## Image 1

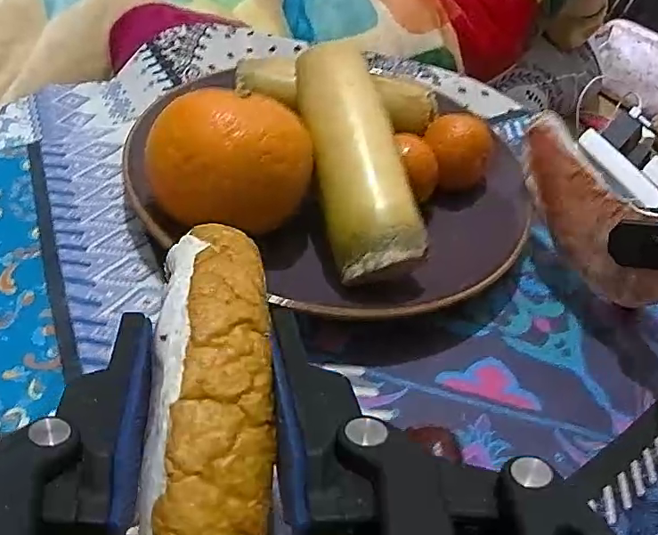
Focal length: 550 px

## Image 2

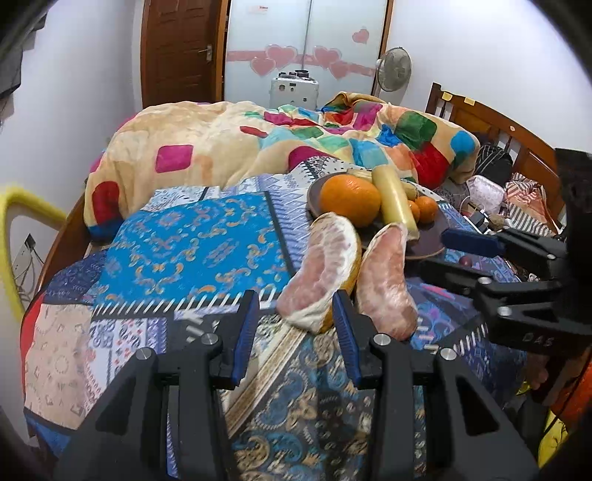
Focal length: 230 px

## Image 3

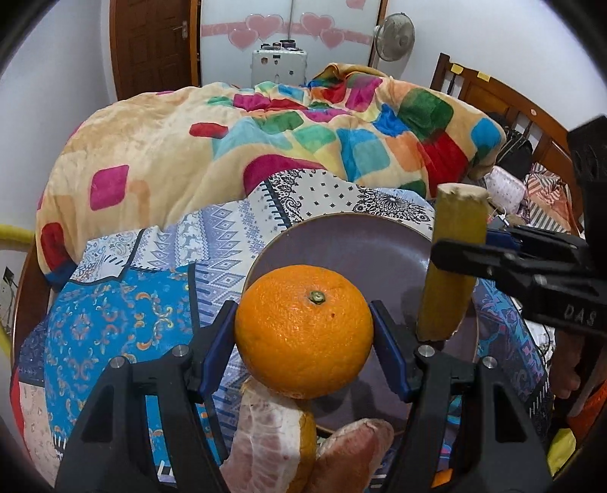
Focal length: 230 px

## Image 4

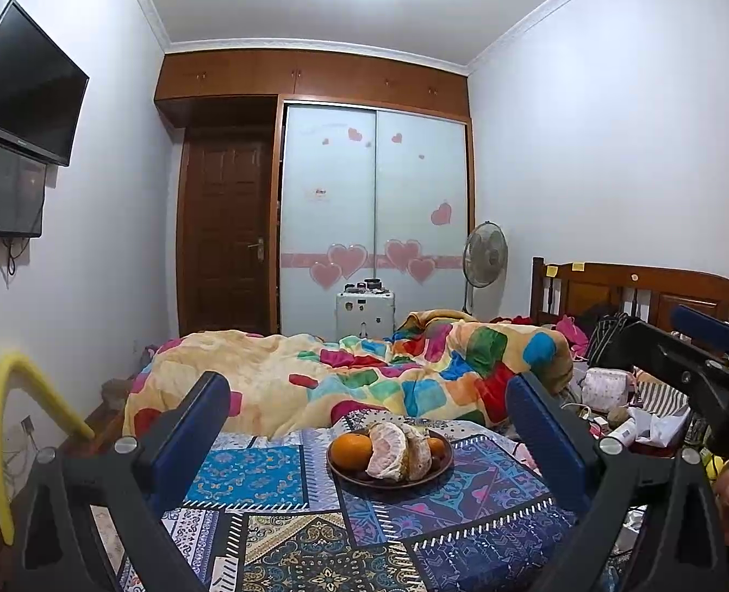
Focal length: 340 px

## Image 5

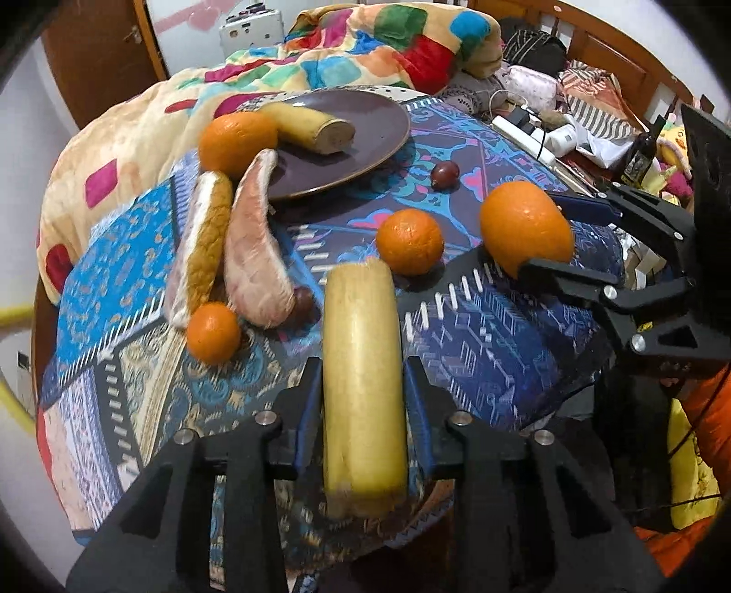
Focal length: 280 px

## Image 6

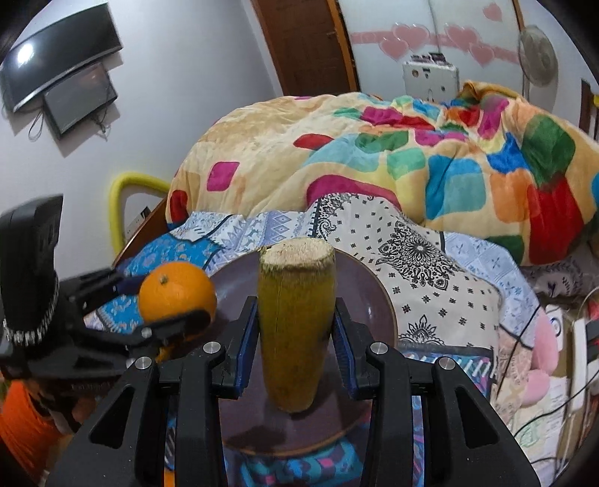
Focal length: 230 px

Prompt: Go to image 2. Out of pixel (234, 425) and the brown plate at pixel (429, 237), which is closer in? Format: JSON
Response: {"result": "pixel (234, 425)"}

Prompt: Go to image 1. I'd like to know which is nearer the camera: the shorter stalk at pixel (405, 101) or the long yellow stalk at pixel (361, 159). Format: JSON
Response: {"result": "long yellow stalk"}

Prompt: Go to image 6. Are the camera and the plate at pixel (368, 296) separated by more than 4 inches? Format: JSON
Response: {"result": true}

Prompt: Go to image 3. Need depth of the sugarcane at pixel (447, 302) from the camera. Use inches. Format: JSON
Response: {"result_in": 5.1}

